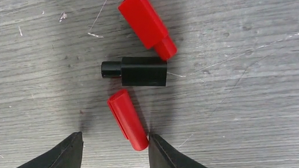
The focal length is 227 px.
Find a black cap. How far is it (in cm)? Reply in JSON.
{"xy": [136, 72], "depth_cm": 11.4}
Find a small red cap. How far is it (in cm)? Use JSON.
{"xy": [129, 120], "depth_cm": 13.4}
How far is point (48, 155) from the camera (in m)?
0.10
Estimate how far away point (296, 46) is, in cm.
10.9
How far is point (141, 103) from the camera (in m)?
0.14
